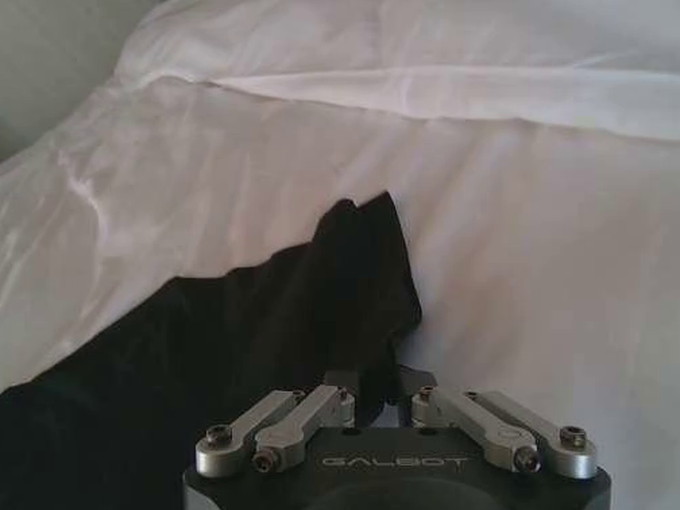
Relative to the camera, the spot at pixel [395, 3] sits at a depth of 42 centimetres.
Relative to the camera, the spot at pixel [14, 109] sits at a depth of 298 centimetres.
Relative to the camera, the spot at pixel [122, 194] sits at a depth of 62 centimetres.
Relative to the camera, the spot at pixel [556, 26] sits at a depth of 28 centimetres.
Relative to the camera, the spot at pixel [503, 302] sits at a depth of 24 centimetres.
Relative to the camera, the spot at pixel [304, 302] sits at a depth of 29 centimetres.
